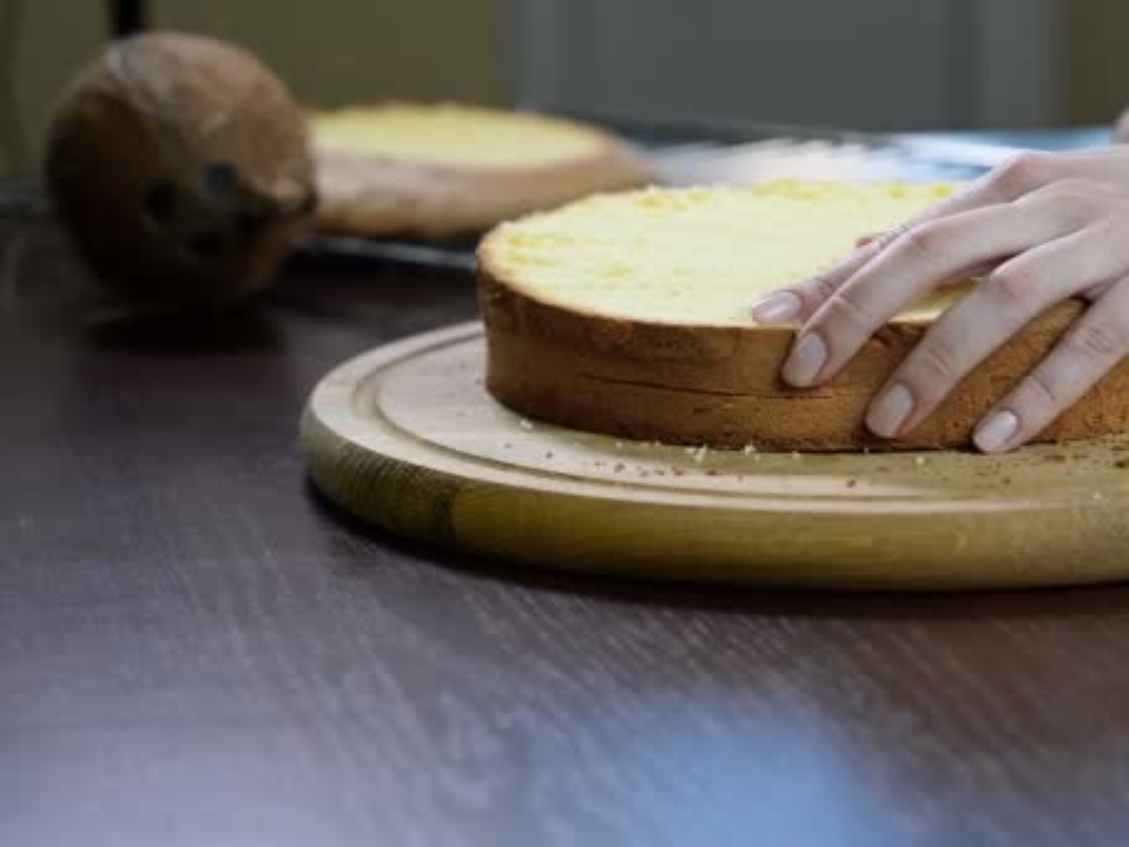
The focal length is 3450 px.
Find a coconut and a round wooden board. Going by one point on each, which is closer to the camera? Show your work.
Coconut: pixel (181, 169), depth ≈ 134.1 cm
Round wooden board: pixel (877, 503), depth ≈ 94.5 cm
Depths: 94.5 < 134.1
Answer: round wooden board
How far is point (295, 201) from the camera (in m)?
1.36
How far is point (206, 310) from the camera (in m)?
1.41
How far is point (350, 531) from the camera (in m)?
1.01
